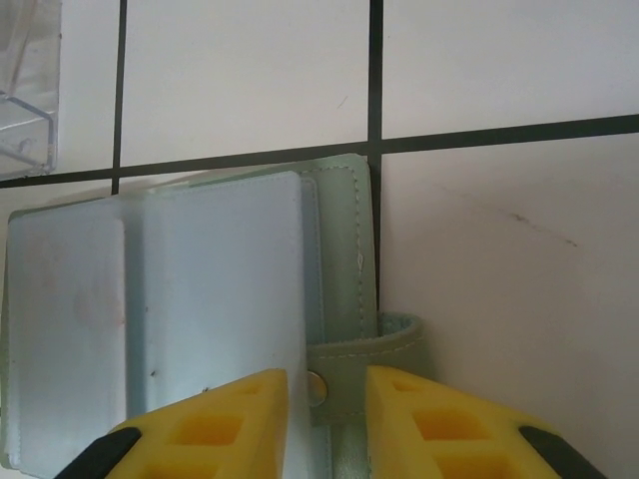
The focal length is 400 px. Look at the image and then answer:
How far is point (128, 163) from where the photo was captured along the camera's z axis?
0.144 metres

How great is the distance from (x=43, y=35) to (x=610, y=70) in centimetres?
20.7

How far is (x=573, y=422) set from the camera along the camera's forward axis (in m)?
0.085

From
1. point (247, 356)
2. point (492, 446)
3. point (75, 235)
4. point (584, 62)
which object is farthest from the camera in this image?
point (75, 235)

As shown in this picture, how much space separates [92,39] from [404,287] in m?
0.155

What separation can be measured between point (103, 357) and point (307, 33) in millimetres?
125

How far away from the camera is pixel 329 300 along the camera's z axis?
0.106m

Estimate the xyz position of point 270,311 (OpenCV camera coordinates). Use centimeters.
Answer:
(-1.3, 1.8, 10.6)

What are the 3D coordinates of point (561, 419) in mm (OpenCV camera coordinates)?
(53, 39, 86)

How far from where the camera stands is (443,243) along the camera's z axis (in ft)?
0.320

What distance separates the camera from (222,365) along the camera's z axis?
0.372 ft

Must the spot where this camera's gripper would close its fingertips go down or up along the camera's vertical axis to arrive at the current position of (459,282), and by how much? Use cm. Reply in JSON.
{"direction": "up", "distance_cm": 2.5}

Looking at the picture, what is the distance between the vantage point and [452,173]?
97 mm

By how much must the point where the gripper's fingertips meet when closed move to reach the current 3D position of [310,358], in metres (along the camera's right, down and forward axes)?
(-0.004, -0.005, 0.008)

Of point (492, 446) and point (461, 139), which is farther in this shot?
point (461, 139)

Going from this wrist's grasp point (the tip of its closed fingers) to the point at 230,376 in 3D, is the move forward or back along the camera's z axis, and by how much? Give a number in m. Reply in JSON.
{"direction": "forward", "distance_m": 0.019}

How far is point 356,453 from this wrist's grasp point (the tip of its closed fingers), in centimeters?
2.0

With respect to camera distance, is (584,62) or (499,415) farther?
(584,62)

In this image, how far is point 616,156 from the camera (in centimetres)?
8.4

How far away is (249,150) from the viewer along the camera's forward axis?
122mm

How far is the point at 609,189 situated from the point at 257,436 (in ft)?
0.284

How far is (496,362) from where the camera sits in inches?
3.60

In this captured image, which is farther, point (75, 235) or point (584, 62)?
point (75, 235)

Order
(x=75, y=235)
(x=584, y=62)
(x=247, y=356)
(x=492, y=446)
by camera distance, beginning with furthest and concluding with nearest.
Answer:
1. (x=75, y=235)
2. (x=247, y=356)
3. (x=584, y=62)
4. (x=492, y=446)

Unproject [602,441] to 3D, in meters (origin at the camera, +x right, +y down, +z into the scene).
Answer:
(0.060, 0.042, 0.083)

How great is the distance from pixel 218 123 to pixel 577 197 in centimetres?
10.3

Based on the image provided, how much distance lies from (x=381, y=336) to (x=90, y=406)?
0.106m
